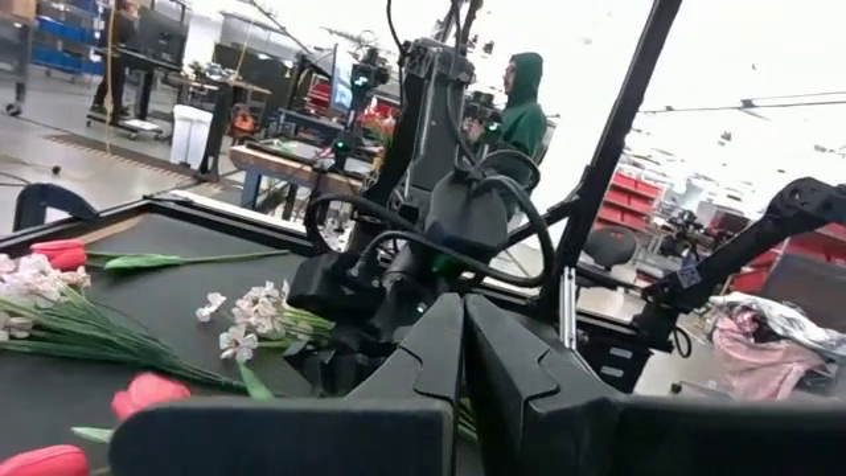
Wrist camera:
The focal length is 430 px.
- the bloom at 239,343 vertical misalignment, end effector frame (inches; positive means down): 7.4
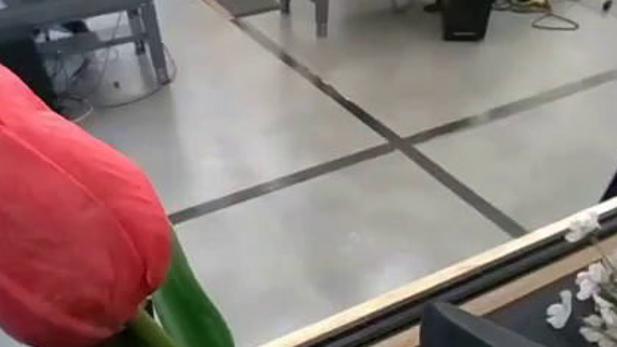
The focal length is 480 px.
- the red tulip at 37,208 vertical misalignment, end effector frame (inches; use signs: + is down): -1.4
